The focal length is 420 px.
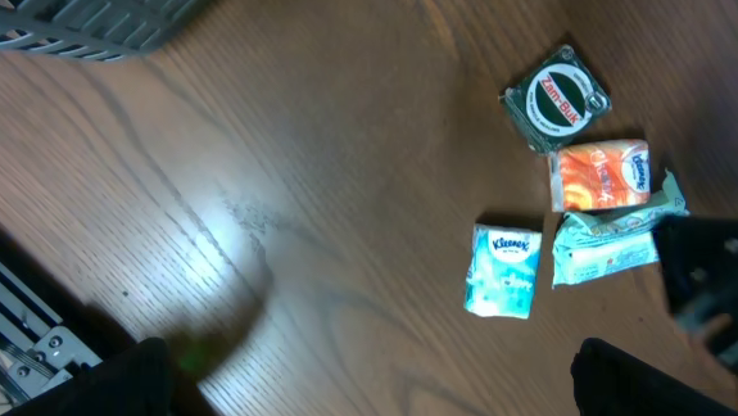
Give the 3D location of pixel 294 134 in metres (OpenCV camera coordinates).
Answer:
(-0.062, -0.061, 0.350)

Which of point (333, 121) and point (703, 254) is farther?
point (333, 121)

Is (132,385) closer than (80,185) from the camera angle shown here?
Yes

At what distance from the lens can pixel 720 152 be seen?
14.30 inches

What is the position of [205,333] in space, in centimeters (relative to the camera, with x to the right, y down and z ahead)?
(-14.6, 11.2, 37.0)

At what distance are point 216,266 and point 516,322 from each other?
27.4 centimetres

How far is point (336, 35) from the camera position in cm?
34.1

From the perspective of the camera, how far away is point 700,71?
0.354 m

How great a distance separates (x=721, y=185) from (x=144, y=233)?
0.509 metres

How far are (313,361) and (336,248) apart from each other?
0.108 meters

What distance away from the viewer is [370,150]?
35.3cm

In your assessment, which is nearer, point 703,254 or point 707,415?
point 707,415

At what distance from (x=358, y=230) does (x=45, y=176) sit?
0.268 m

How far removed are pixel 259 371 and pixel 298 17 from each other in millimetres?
308

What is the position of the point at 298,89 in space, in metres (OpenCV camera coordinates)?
(-0.058, -0.098, 0.345)

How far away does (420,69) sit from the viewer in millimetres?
346

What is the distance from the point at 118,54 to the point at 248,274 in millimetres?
195

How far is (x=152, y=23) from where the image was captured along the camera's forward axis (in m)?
0.282

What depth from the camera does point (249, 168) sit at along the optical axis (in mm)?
352

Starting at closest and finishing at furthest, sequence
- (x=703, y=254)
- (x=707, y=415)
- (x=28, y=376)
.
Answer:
(x=707, y=415), (x=703, y=254), (x=28, y=376)

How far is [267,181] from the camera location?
35.4 centimetres

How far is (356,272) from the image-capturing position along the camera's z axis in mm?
366

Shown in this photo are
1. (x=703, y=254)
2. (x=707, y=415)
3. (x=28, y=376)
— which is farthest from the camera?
(x=28, y=376)
